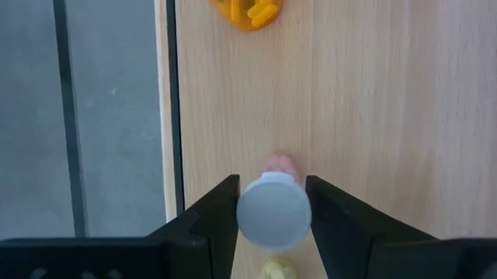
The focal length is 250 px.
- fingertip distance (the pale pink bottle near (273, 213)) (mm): 24
